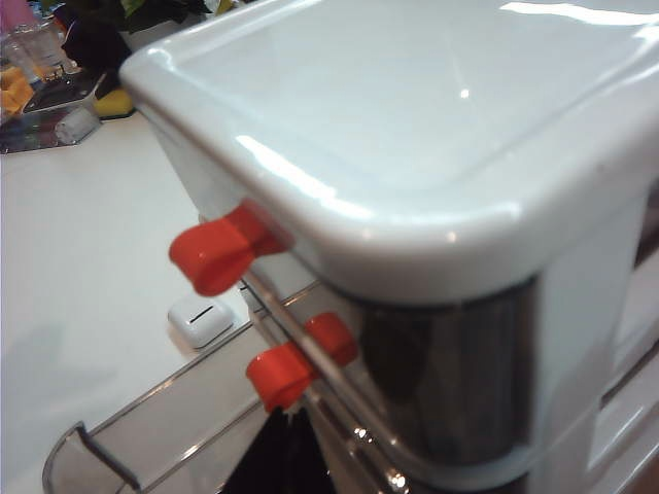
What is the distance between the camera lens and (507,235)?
0.050 metres

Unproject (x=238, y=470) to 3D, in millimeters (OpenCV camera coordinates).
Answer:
(-16, 38, 80)

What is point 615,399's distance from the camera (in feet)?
0.403

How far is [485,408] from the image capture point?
7.1 centimetres

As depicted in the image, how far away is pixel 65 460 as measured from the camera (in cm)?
17.3

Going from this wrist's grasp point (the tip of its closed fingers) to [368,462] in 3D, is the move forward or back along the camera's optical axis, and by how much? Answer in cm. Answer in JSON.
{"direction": "forward", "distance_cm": 4.0}

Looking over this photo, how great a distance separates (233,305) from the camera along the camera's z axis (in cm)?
41.6

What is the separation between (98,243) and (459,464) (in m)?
0.561

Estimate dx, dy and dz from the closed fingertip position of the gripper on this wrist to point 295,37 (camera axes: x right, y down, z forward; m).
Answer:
(-0.001, -0.088, 0.019)

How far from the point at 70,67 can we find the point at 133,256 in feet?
2.591

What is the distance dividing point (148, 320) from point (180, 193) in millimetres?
221

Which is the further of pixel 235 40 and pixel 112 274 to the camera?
pixel 112 274

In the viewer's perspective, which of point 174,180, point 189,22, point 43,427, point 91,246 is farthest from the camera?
point 189,22

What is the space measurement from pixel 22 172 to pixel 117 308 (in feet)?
1.646

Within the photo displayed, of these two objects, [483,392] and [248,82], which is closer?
[483,392]

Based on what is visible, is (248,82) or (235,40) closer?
(248,82)

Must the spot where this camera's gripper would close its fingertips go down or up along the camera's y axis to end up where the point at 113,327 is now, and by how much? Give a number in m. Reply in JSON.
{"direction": "down", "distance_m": 0.038}

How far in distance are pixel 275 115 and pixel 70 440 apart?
0.526ft

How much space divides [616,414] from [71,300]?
49.5 centimetres

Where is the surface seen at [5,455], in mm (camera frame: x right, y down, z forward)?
(-248, 158, 350)

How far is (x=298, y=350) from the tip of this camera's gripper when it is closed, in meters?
0.026

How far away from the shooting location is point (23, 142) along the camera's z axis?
861 millimetres

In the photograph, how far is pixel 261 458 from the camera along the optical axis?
82 millimetres

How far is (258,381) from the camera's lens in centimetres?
12.1

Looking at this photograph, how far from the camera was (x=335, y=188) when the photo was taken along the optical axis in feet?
0.193

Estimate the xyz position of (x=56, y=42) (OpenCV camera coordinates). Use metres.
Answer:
(-0.691, -0.502, 1.161)

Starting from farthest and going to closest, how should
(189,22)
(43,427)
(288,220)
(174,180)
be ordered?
(189,22), (174,180), (43,427), (288,220)
